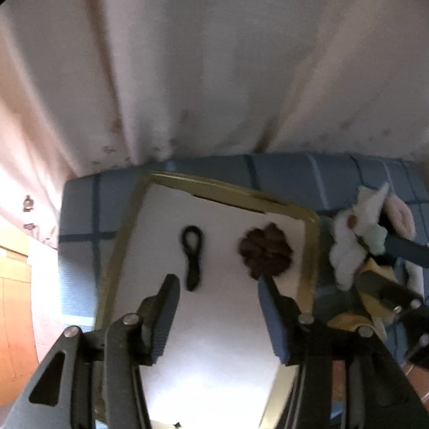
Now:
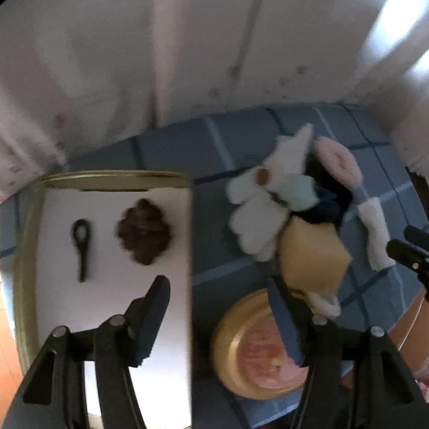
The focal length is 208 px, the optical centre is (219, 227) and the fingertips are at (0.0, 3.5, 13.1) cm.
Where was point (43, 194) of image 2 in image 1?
[146, 188]
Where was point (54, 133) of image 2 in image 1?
[175, 127]
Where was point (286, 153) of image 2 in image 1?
[371, 206]
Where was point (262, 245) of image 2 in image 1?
[348, 277]
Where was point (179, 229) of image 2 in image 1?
[296, 255]
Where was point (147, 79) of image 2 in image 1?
[274, 107]
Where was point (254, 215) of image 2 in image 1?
[345, 252]
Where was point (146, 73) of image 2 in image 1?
[276, 101]
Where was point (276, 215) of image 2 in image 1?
[359, 255]
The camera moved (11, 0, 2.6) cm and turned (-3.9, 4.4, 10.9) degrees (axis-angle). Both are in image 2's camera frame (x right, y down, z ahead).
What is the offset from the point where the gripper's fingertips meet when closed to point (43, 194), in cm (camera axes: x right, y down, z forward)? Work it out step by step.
Match in image 1: (146, 188)
Lens distortion: too large to triangulate
Estimated depth ~ 18.7 cm
Right of the camera ~ -21.7 cm
Down from the camera ~ -4.1 cm
From the fingertips = (right, down, depth) - fingertips = (-21.7, -4.1, 18.7) - (0.0, 3.5, 13.1) = (-21.7, -7.6, 5.6) cm
Is that point where the fingertips would close? no
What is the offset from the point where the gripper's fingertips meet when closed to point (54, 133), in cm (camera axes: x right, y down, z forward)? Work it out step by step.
Match in image 1: (175, 127)
Lens distortion: too large to triangulate
Estimated depth ~ 17.1 cm
Right of the camera ~ -19.6 cm
Down from the camera ~ -11.2 cm
From the fingertips = (right, down, depth) - fingertips = (-19.6, -11.2, 17.1) - (0.0, 3.5, 13.1) = (-19.6, -14.7, 4.0) cm
Is that point where the fingertips would close? no
